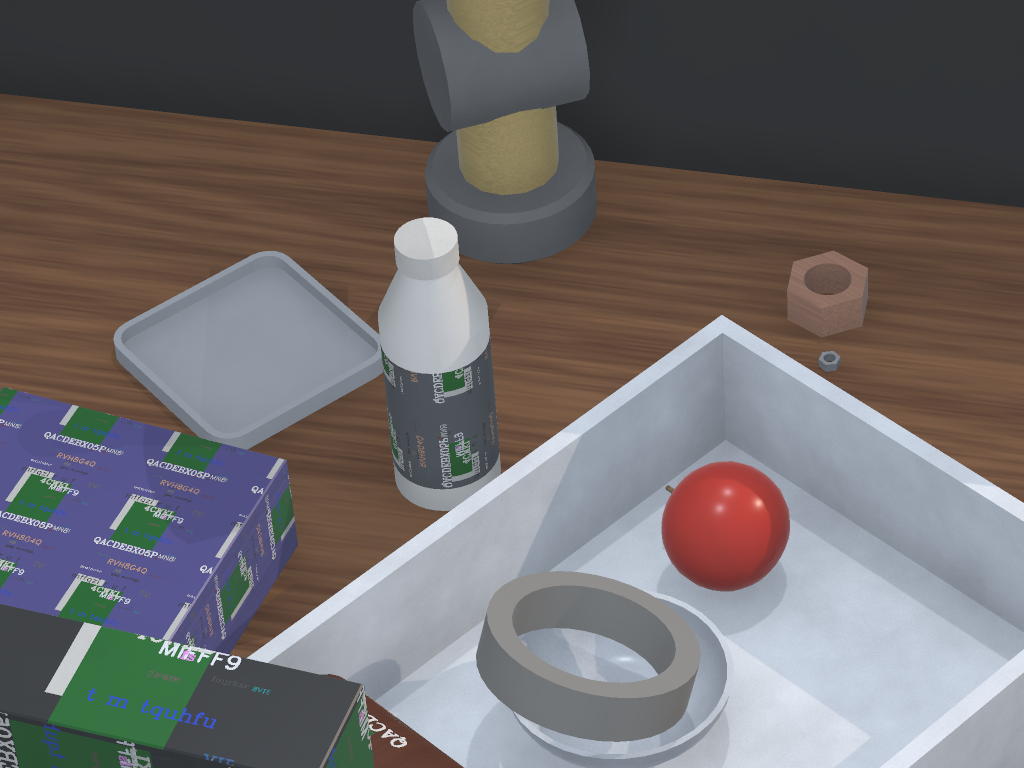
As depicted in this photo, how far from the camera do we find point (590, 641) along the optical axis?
6.173 ft

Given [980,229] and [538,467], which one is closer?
[538,467]

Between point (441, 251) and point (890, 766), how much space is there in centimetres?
33.2

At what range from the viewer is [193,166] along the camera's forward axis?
217.6 cm

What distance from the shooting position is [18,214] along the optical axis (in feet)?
7.07

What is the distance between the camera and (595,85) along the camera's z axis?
212.4cm

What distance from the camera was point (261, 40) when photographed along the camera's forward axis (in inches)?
84.98

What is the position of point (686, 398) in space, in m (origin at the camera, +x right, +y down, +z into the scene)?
(0.085, 0.007, 1.949)

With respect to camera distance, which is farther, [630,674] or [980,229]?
[980,229]

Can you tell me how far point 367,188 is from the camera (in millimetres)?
2154

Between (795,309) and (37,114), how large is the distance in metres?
0.45

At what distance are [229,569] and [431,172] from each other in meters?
0.31

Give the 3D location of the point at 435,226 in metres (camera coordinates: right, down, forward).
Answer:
(-0.036, -0.074, 1.892)

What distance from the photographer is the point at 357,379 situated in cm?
203.7

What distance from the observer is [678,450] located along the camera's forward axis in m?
1.97

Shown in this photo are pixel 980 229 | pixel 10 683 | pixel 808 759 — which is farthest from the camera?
pixel 980 229

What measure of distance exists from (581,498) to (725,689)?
142 mm
